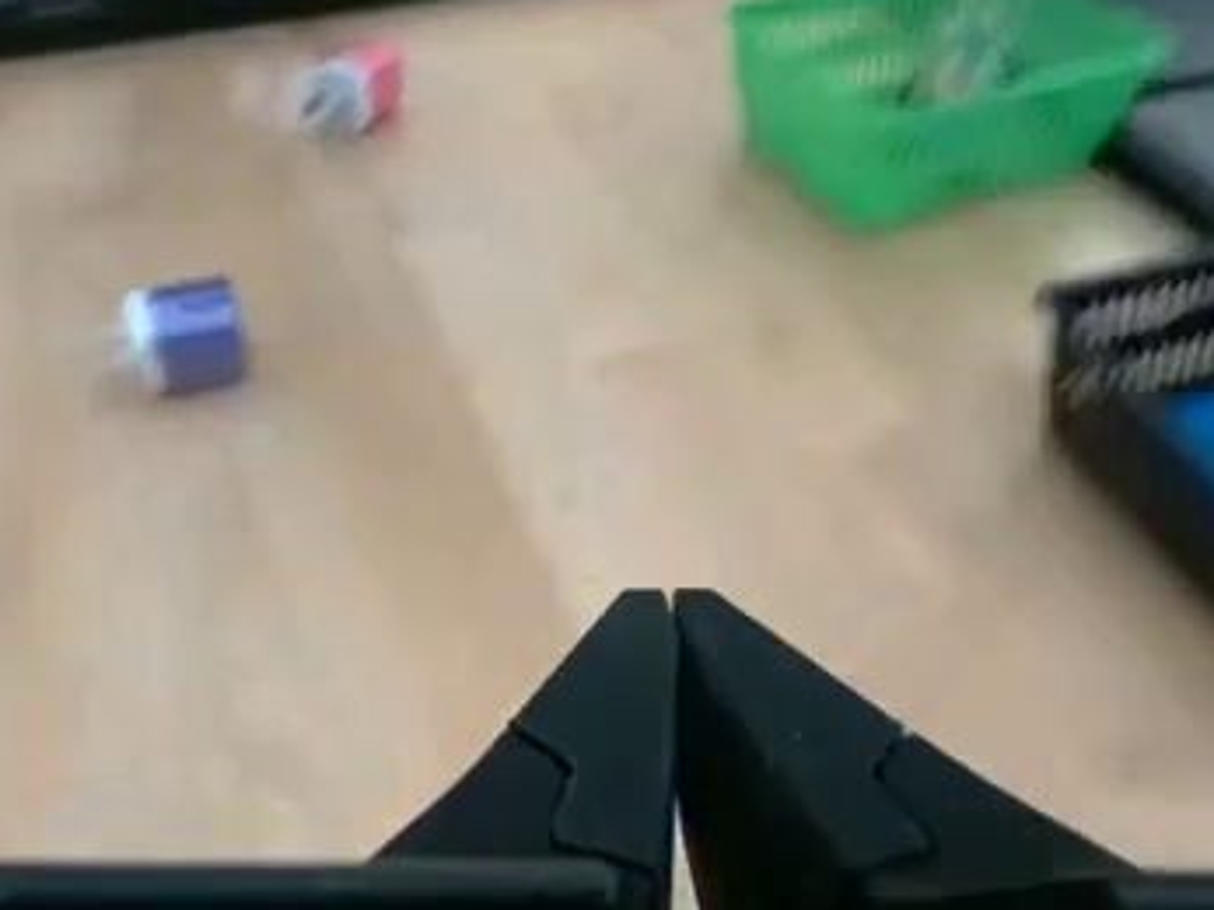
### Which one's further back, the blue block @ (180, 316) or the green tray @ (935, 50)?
The green tray, by depth.

